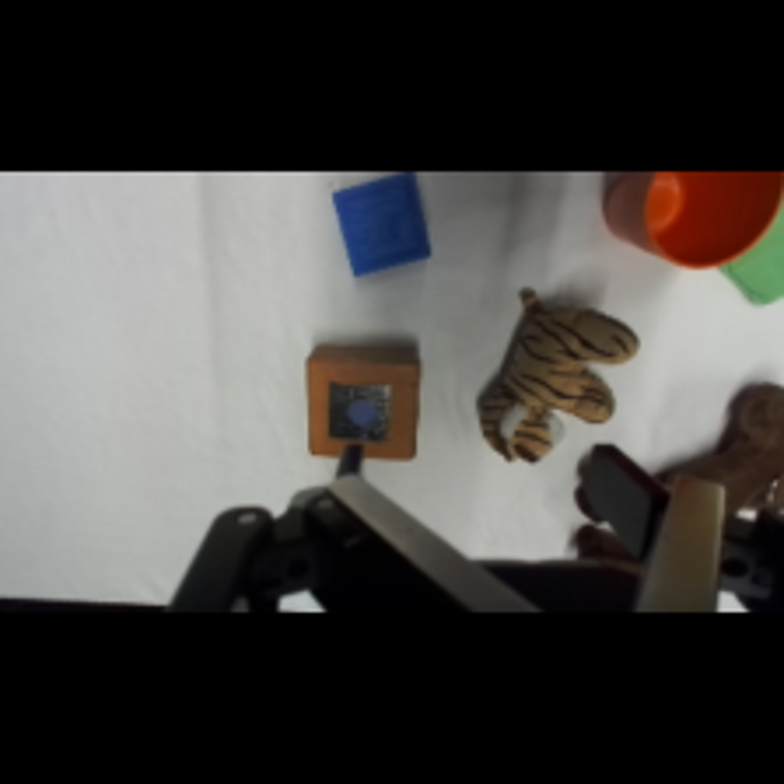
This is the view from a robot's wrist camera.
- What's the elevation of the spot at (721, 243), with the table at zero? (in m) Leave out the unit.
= 0.056
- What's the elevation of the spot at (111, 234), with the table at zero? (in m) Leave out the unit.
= 0.000
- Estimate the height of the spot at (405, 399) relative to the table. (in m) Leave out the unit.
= 0.036
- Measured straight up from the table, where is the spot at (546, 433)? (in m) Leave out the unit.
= 0.046
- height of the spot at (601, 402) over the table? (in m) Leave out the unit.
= 0.066
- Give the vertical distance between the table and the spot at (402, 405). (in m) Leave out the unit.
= 0.036
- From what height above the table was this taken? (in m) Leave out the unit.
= 0.348
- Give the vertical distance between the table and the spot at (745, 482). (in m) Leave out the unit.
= 0.031
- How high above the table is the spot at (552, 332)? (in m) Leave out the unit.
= 0.042
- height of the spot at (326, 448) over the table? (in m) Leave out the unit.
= 0.037
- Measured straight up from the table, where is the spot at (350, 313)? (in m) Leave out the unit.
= 0.000
